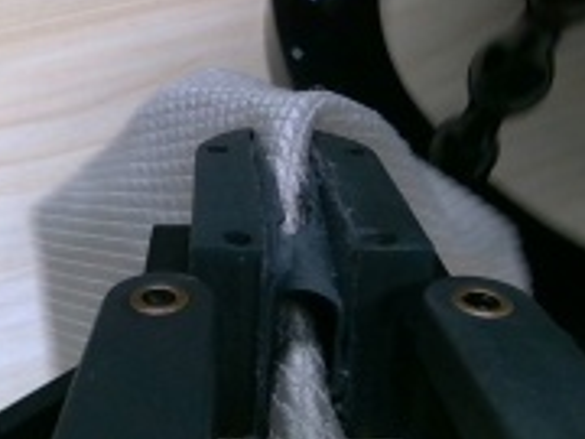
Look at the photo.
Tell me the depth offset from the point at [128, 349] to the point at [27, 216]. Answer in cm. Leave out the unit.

13.8

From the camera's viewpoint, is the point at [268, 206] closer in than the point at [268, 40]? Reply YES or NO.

YES

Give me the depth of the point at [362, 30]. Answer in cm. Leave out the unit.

23.6

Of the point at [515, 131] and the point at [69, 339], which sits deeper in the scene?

point at [515, 131]

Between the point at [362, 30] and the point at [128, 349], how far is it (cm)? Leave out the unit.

19.1

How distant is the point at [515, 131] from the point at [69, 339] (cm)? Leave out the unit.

15.8

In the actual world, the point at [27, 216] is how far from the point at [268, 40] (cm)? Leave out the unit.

10.2

